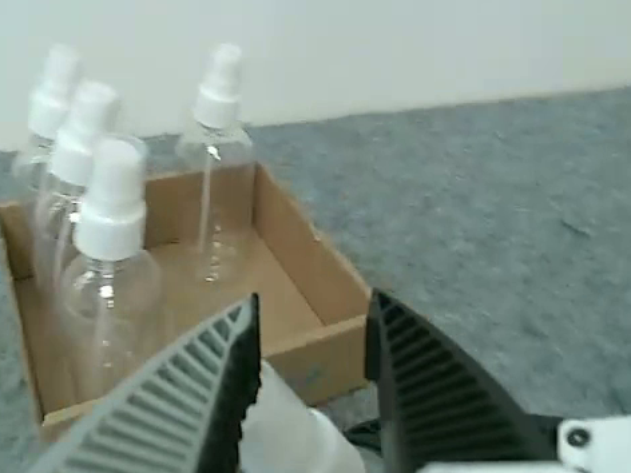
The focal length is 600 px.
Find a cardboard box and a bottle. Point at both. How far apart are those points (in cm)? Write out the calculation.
Cardboard box: at (314, 297), depth ≈ 37.7 cm
Bottle: at (108, 297), depth ≈ 22.9 cm
Gap in the image plane ≈ 7.8 cm
Depth gap = 37.7 − 22.9 = 14.8 cm
Distance = √(gap in the image plane² + depth gap²) = √(7.8² + 14.8²) = 16.7 cm
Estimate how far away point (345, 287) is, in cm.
34.3
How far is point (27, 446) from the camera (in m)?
0.278
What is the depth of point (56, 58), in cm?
27.5
